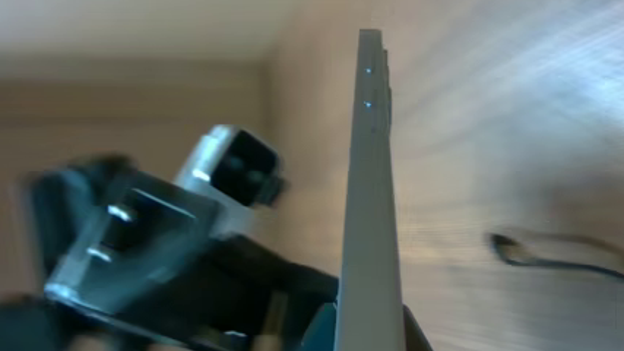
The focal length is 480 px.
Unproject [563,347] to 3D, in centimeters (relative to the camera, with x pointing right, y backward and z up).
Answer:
(16.3, -29.4, -11.2)

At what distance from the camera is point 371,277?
0.257ft

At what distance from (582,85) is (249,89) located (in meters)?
0.751

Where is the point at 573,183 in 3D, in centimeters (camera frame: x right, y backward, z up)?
(16.1, -27.5, -0.5)

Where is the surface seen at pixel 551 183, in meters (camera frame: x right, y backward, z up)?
(0.155, -0.291, -0.005)

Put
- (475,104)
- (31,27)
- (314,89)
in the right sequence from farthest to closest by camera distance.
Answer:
(31,27)
(314,89)
(475,104)

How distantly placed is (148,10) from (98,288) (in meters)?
0.585

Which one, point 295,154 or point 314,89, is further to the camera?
point 295,154

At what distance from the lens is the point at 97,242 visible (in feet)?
0.748

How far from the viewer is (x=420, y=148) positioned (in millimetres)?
431

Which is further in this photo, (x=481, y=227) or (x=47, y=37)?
(x=47, y=37)

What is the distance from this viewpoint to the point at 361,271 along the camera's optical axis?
0.079 metres

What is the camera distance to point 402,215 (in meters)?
0.471

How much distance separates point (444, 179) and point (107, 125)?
68.3 cm

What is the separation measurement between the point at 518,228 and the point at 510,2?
159 millimetres

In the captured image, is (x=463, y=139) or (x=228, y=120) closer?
(x=463, y=139)

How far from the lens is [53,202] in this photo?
0.323 m

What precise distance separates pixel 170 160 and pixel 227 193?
64.4cm

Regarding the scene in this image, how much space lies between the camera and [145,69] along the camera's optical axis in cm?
90.4

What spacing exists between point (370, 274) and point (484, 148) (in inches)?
11.73

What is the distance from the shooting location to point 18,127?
0.839 m

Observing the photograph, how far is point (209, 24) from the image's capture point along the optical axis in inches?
29.97

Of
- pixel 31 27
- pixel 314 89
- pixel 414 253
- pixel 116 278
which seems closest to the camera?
pixel 116 278
